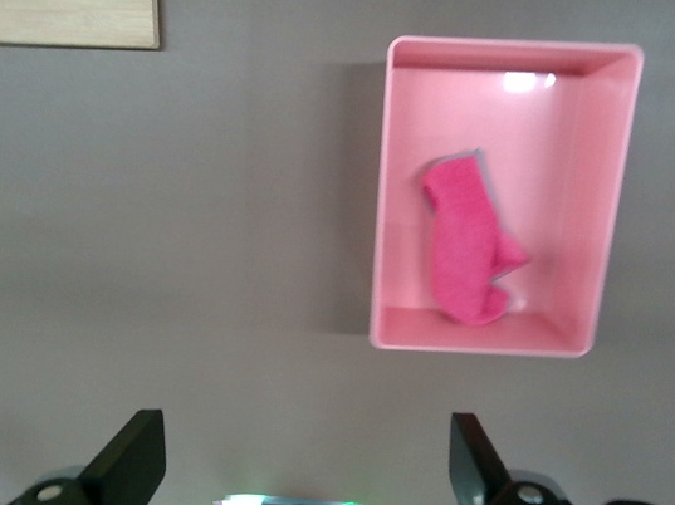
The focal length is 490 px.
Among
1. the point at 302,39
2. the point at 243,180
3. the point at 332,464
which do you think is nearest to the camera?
the point at 302,39

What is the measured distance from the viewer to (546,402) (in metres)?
0.657

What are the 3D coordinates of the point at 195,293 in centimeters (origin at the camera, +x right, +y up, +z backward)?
(-18.4, -5.3, -63.3)

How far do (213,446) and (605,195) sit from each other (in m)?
0.598

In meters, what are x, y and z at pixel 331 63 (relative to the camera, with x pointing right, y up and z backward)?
(-0.007, 0.217, -0.555)

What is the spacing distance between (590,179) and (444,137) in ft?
0.551

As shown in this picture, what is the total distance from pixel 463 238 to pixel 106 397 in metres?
0.528

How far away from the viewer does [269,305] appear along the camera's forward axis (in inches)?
24.98

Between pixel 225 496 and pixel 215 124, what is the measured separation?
0.529 m

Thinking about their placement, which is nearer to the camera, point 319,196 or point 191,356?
point 319,196

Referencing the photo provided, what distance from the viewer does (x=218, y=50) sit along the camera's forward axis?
55.5 cm

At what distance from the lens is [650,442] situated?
2.188 feet

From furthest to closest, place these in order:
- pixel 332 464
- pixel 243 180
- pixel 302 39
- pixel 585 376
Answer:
pixel 332 464
pixel 585 376
pixel 243 180
pixel 302 39

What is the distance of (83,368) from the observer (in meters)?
0.668

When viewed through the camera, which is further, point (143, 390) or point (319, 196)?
point (143, 390)

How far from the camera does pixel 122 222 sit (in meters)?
0.612

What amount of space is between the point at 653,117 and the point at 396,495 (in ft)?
1.978

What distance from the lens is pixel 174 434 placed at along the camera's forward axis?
0.691 metres

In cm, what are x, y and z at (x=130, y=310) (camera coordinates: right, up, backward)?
(-27.3, -7.7, -64.3)

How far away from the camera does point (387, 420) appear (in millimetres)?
672

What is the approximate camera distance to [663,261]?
600 mm

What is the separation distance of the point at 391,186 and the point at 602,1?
30.9 centimetres

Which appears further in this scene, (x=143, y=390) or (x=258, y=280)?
(x=143, y=390)
